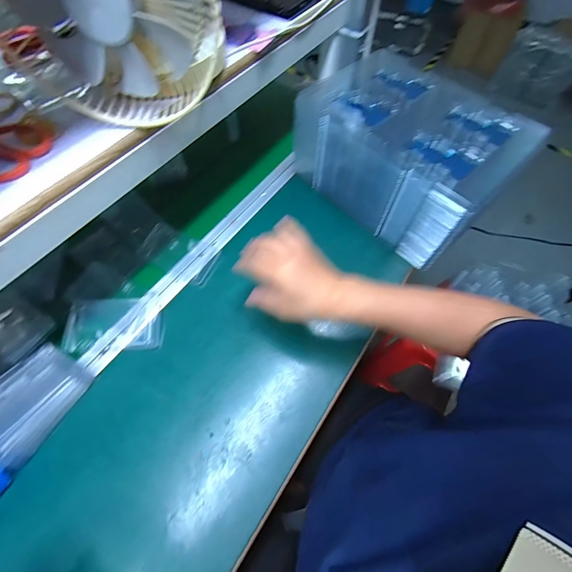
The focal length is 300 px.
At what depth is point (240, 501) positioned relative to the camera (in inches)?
14.26

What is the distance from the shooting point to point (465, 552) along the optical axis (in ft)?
0.563

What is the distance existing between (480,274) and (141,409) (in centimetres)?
76.5

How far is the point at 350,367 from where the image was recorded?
17.18 inches

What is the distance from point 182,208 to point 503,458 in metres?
0.723

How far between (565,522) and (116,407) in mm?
456

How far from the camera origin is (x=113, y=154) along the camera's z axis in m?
0.328

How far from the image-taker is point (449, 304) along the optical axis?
1.147 feet

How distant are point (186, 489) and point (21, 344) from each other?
0.304 meters

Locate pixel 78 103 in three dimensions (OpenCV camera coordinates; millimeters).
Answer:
(-220, -193, 314)

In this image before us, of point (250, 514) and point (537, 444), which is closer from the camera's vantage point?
point (537, 444)

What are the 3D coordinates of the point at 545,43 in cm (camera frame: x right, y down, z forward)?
(155.3, -145.3, 177.2)

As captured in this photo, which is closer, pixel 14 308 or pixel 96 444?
pixel 96 444

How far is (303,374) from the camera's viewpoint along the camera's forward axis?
1.424 feet

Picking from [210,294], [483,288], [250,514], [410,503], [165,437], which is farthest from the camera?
[483,288]

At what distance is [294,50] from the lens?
1.553ft

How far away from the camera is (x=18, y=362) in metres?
0.401

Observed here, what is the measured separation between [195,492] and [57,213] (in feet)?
1.229

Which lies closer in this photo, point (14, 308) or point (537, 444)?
point (537, 444)

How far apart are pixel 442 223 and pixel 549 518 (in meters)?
0.359

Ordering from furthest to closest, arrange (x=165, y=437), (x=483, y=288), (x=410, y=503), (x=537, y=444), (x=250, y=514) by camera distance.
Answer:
(x=483, y=288) → (x=165, y=437) → (x=250, y=514) → (x=410, y=503) → (x=537, y=444)

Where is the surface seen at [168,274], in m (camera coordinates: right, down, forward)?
(-0.200, -0.020, 0.504)

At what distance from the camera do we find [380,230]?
53.5cm
